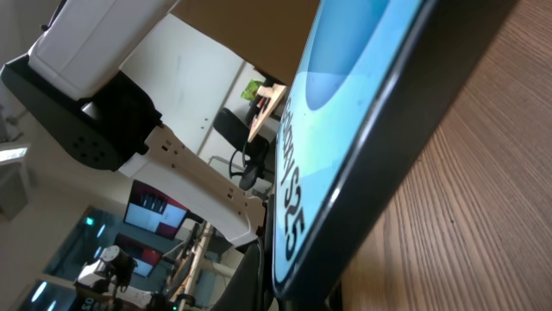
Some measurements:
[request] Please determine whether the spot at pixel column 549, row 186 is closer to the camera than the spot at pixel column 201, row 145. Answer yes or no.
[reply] Yes
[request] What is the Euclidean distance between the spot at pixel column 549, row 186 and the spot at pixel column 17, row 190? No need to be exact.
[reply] 14 feet
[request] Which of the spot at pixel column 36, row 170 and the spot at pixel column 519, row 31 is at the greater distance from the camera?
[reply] The spot at pixel column 36, row 170
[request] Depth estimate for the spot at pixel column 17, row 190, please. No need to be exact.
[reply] 10 feet
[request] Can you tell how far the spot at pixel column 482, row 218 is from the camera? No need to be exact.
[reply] 1 foot
